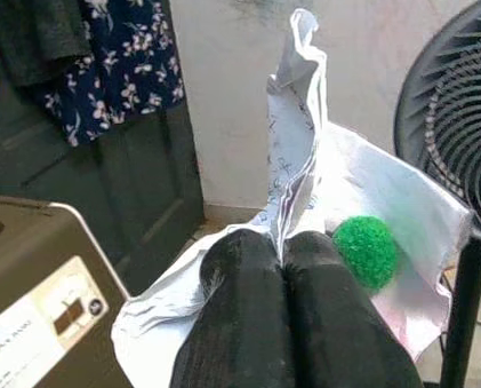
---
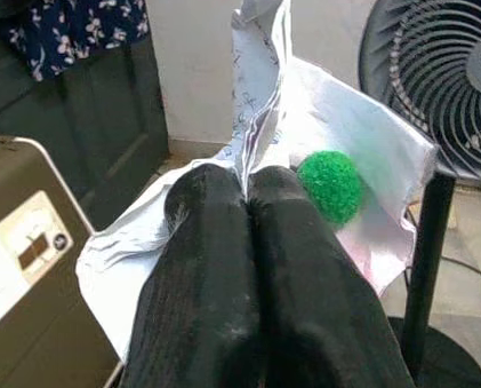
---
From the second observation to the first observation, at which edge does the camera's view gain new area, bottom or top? top
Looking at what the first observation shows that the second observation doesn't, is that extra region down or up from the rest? up
